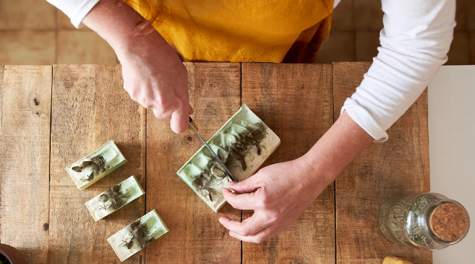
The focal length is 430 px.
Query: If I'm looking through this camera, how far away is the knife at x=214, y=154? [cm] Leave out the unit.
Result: 66
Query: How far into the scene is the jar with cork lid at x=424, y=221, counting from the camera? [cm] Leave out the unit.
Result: 59
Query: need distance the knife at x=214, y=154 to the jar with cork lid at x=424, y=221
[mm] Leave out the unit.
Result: 313
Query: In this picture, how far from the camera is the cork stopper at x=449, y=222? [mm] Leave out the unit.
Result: 577
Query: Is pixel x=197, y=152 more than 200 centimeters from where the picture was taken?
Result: No
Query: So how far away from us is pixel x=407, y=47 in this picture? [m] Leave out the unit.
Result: 0.52
